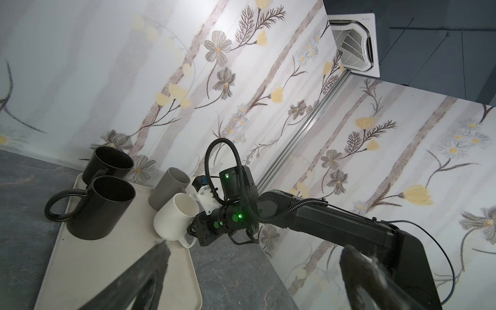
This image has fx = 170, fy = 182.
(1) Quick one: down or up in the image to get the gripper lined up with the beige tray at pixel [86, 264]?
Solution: Down.
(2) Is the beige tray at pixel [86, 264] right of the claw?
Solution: No.
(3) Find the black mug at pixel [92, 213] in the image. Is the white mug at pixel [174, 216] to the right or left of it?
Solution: Right.
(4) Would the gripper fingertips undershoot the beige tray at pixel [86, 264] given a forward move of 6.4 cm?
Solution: Yes.
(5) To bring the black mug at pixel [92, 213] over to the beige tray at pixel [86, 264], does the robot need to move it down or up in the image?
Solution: Down.
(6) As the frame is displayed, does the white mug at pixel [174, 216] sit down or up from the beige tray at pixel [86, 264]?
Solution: Up.
